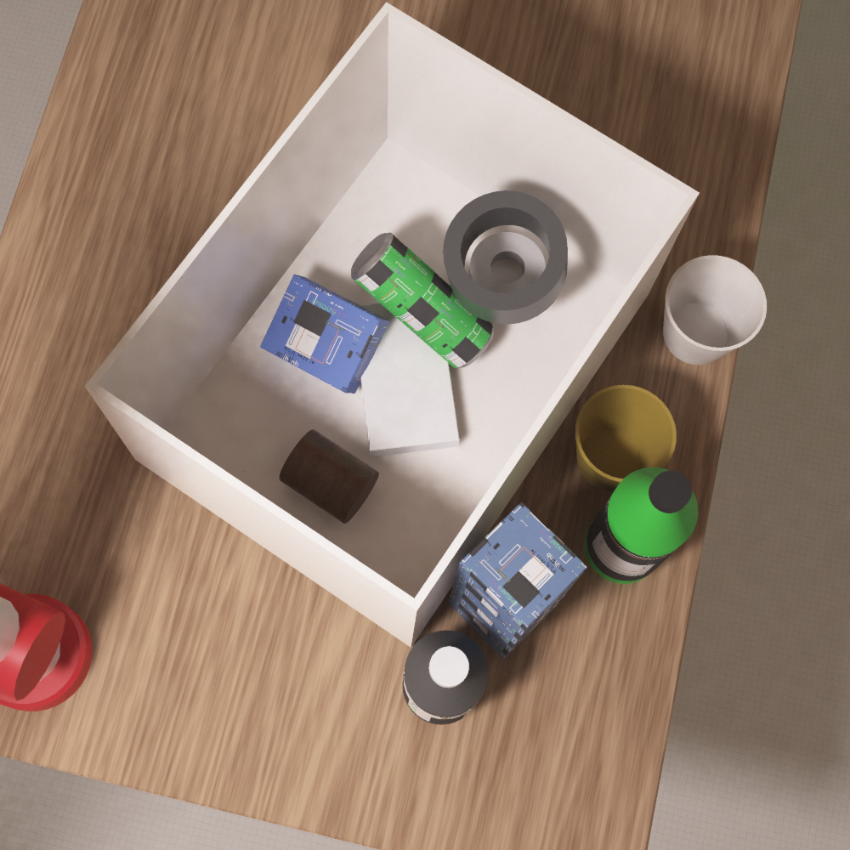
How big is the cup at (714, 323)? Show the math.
Physical span: about 9.4 cm
Opposite edges: (712, 361), (719, 256)
Apparent span = sqrt((719 - 712)^2 + (361 - 256)^2) = 105 px
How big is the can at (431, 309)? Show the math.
Physical span: about 13.9 cm
Opposite edges: (364, 248), (480, 353)
Apparent span = sqrt((480 - 364)^2 + (353 - 248)^2) = 156 px
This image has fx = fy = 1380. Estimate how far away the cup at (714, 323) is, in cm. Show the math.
Depth = focal length * physical span / apparent span = 1380 * 9.4 / 105 = 123.5 cm
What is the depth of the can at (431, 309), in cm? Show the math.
Depth = focal length * physical span / apparent span = 1380 * 13.9 / 156 = 123.0 cm
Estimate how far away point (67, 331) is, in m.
1.27
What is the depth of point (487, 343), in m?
1.23
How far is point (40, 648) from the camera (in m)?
1.05
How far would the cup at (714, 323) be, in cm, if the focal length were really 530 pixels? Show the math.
Depth = focal length * physical span / apparent span = 530 * 9.4 / 105 = 47.4 cm
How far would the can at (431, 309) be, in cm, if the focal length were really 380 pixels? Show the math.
Depth = focal length * physical span / apparent span = 380 * 13.9 / 156 = 33.9 cm
